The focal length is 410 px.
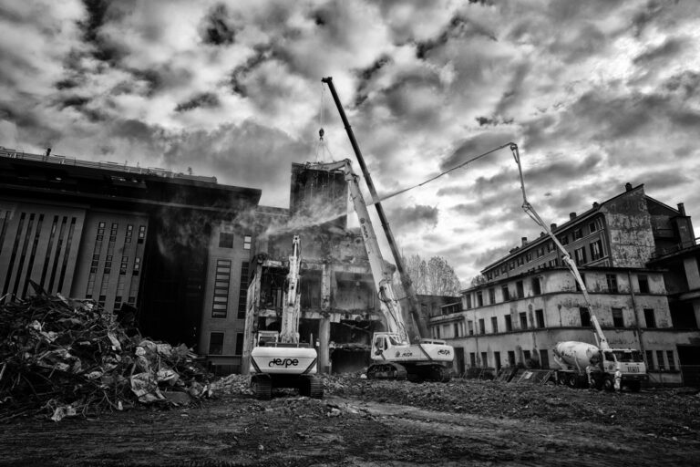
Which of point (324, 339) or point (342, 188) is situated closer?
point (324, 339)

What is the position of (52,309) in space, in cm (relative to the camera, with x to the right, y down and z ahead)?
(-1045, 267, 1433)

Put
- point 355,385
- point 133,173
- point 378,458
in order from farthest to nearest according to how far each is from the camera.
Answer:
point 133,173 > point 355,385 > point 378,458

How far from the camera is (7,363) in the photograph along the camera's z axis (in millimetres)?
11344

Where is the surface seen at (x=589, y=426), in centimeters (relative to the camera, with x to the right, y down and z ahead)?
(605, 488, 1032)

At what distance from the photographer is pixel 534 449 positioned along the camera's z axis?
7.47 metres

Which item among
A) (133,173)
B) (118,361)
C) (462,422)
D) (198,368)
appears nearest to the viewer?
(462,422)

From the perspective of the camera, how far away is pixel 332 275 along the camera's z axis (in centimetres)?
4009

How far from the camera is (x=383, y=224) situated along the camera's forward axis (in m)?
26.8

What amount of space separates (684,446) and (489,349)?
34.1m

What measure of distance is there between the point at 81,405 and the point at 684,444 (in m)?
14.4

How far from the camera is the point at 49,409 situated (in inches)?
419

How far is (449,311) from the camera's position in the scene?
187 feet

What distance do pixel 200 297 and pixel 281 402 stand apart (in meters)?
29.4

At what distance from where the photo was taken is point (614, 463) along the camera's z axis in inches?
260

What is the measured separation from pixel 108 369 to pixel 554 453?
12.5m

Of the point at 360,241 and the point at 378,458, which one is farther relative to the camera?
the point at 360,241

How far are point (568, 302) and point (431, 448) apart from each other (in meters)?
31.3

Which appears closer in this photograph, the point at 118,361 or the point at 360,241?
the point at 118,361

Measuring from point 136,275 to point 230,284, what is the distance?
8.93 m

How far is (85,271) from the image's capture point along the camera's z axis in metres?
39.1

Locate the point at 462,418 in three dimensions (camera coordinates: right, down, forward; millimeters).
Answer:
(3231, 5298, 11711)

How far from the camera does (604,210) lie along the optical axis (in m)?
42.0
